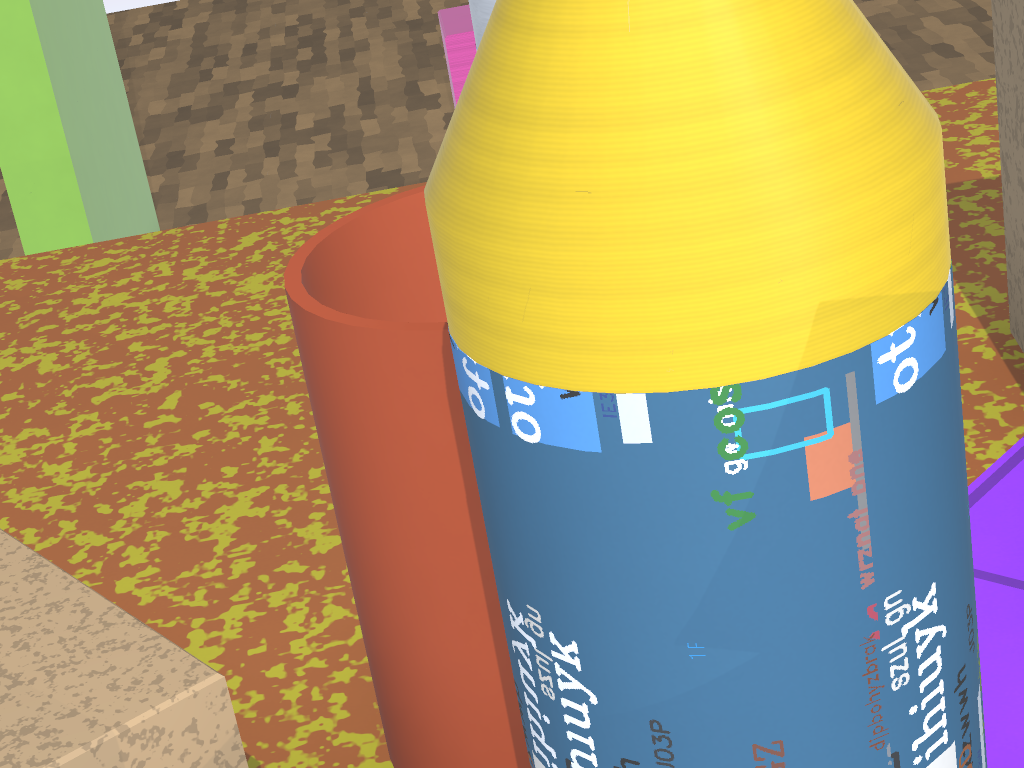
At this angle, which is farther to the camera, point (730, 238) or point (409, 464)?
point (409, 464)

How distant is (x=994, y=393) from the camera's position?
474 mm

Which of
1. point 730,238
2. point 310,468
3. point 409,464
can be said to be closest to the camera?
point 730,238

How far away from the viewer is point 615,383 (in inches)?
9.56

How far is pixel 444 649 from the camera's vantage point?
338 mm

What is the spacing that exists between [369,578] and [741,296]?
12.8 cm

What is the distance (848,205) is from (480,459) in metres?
0.064

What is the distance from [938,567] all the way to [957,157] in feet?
1.248

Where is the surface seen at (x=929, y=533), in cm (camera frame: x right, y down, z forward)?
(5.5, 2.0, 26.2)

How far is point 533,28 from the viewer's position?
0.798 feet

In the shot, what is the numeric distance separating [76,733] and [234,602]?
0.379 feet

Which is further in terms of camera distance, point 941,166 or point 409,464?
point 409,464

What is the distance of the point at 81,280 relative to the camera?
65.0 cm

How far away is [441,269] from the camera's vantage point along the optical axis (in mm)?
262

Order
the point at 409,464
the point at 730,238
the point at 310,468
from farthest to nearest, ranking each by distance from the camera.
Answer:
the point at 310,468 > the point at 409,464 > the point at 730,238

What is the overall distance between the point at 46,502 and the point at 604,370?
11.51 inches

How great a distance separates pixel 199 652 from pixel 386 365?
0.436 ft

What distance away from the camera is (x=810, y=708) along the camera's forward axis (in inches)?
10.27

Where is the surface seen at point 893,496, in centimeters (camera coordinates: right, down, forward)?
(4.9, 1.5, 25.5)

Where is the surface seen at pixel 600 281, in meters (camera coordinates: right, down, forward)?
(0.011, -0.012, 0.237)

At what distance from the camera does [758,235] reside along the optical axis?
233mm

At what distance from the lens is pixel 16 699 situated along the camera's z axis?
0.339 metres

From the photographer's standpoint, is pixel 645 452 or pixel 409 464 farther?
pixel 409 464
